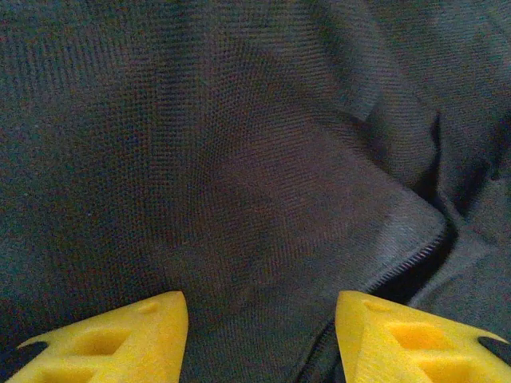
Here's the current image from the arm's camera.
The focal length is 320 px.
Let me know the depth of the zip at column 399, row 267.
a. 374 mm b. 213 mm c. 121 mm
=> c
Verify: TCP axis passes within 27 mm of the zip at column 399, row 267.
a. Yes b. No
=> b
